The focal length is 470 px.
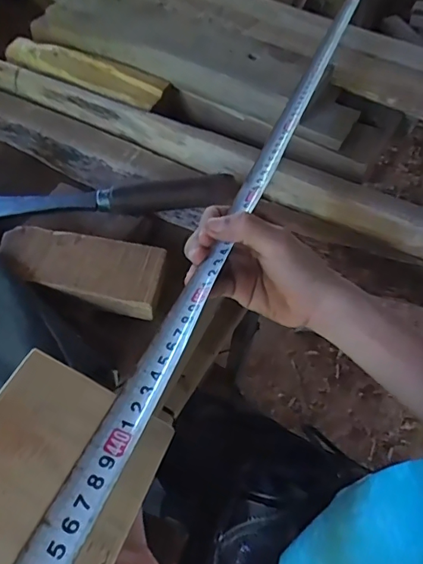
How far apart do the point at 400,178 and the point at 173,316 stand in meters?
1.49

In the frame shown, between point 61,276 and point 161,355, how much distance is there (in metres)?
0.16

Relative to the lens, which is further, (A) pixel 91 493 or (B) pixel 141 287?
(B) pixel 141 287

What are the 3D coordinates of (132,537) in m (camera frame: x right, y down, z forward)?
(-0.039, 0.124, 0.228)

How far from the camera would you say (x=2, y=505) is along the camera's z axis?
0.19m

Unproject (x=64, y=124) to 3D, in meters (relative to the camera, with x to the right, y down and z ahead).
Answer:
(-0.158, -0.169, 0.500)

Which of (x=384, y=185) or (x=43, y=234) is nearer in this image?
(x=43, y=234)

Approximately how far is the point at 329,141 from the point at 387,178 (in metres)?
1.25

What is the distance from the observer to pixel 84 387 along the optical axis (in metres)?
0.23

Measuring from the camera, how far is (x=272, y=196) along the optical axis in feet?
1.53

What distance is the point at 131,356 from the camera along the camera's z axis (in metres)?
0.39

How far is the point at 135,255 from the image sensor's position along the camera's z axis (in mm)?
398

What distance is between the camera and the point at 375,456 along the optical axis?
109.3 centimetres

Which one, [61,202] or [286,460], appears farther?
[286,460]

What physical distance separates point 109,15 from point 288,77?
0.743 ft

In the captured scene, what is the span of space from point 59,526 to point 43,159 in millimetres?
402

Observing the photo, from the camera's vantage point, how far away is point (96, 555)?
20.1 cm

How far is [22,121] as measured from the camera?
50.6 centimetres

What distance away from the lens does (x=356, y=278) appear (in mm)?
435

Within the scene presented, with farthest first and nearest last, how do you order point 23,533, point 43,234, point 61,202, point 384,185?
point 384,185, point 61,202, point 43,234, point 23,533

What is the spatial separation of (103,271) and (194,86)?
254 millimetres

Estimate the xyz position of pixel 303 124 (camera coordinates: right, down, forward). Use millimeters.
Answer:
(94, -160, 482)

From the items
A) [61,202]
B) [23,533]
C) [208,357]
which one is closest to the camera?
[23,533]
